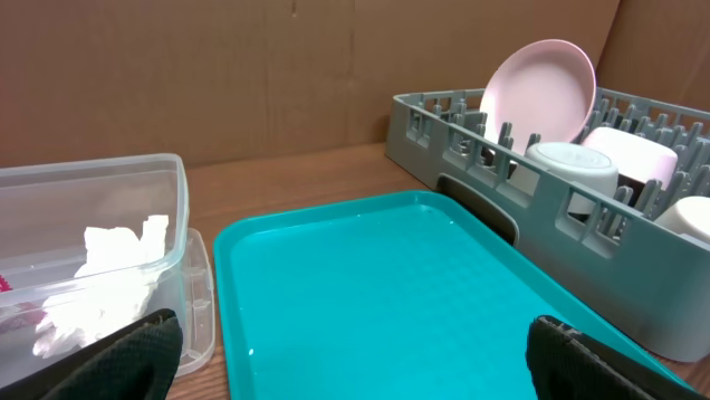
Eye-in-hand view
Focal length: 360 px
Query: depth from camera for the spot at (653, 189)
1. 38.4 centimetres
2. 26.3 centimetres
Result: 1.
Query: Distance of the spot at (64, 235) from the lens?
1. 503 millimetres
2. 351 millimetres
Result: 2.
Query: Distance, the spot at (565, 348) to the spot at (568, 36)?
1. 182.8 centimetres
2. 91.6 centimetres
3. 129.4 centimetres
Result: 2.
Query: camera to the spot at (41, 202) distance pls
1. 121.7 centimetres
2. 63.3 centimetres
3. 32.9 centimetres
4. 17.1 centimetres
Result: 3.
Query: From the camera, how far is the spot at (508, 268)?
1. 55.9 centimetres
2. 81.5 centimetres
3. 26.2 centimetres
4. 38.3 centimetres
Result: 4.
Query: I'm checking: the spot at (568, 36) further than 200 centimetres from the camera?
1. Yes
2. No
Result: 2.
